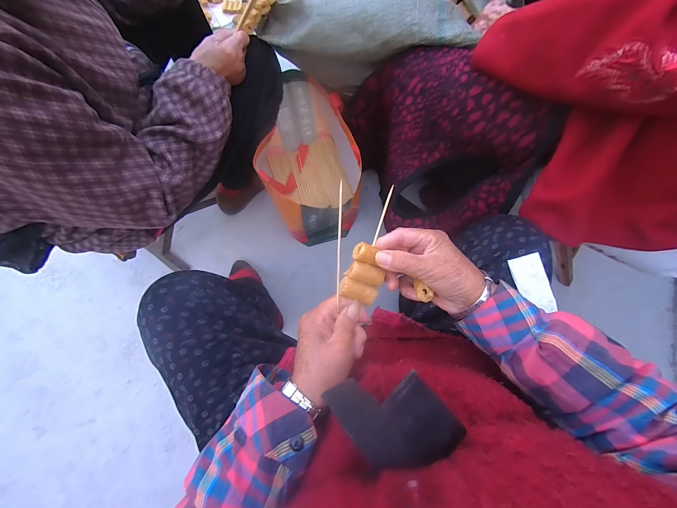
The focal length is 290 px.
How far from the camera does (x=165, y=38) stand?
546 millimetres

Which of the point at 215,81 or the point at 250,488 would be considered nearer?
the point at 250,488

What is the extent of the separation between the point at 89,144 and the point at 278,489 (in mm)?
381

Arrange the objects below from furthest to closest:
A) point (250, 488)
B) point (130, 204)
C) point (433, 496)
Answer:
1. point (130, 204)
2. point (250, 488)
3. point (433, 496)

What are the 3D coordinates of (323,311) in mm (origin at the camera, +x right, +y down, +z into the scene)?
(-15, 59, 295)

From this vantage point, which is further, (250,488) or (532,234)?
(532,234)

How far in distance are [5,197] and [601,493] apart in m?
0.521

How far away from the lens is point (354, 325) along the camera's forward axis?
30.2cm

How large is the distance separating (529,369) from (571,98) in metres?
0.322

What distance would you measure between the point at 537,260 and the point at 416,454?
1.018ft

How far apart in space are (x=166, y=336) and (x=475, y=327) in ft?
1.175

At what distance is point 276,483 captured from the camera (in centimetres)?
24.1

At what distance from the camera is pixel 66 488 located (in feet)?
2.291

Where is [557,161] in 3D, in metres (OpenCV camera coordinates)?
(0.303, -0.128, 0.396)

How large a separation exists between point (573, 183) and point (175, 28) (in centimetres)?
73.8

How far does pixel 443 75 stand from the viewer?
428 millimetres

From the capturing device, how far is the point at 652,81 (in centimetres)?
27.4

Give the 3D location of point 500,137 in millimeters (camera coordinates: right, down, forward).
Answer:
(250, -179, 439)

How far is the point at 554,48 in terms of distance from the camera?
0.329m

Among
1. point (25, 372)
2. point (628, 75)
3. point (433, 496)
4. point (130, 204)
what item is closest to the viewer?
point (433, 496)

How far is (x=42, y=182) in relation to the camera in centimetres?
28.0

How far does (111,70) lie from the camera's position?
0.341 meters

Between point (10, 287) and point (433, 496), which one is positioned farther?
point (10, 287)
